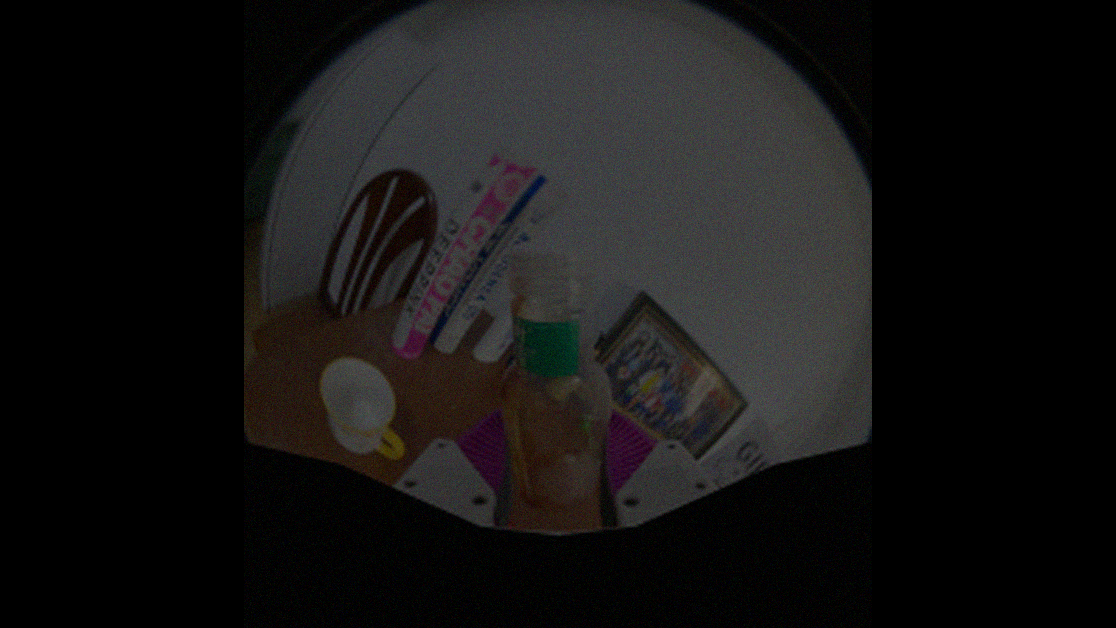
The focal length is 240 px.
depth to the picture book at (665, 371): 25.4 in
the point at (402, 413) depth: 11.4 in
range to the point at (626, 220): 24.5 in
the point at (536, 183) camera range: 14.2 in
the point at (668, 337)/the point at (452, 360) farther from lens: the point at (668, 337)
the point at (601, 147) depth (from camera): 22.7 in
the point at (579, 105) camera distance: 21.5 in
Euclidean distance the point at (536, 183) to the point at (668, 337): 20.4 in
